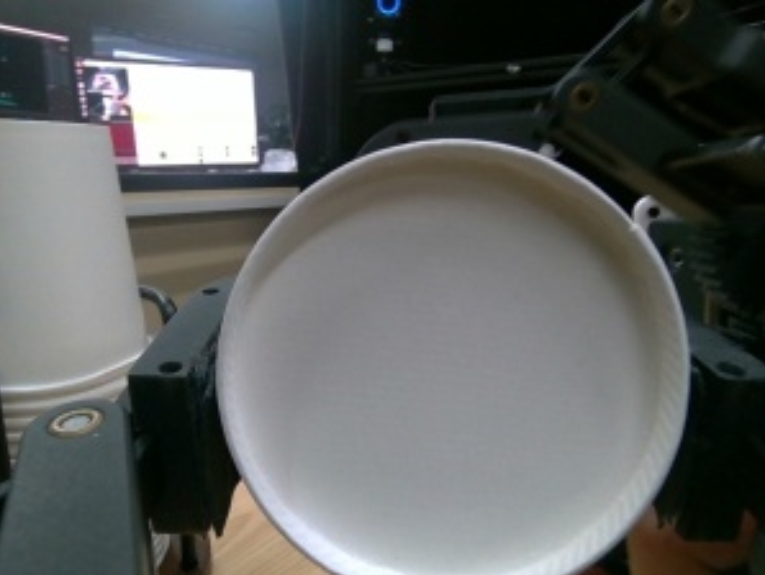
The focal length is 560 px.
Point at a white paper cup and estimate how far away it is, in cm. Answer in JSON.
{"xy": [42, 278], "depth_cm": 19.0}
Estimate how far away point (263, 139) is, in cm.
220.6
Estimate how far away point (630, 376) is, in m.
0.079
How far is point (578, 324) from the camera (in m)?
0.081
